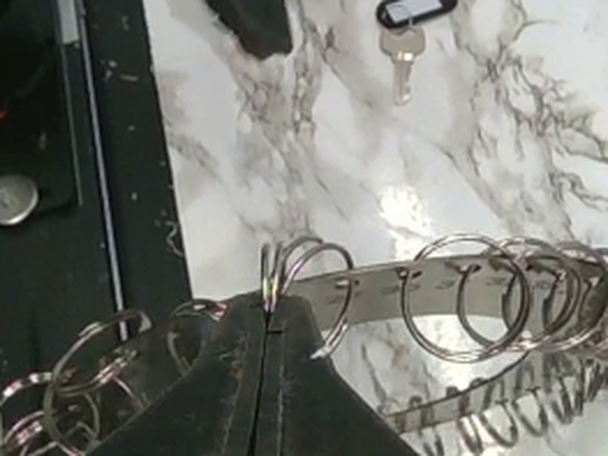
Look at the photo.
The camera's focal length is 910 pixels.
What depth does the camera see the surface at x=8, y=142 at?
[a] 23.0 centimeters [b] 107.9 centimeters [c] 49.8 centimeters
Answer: c
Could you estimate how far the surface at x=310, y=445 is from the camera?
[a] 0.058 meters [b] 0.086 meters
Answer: b
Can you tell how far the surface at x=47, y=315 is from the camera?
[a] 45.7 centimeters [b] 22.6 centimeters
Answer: a
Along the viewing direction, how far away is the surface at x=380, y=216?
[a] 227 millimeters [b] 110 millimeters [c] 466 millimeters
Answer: c
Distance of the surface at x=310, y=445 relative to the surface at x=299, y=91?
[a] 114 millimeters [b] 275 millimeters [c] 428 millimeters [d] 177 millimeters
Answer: c
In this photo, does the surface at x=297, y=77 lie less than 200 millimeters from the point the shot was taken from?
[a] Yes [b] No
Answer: b
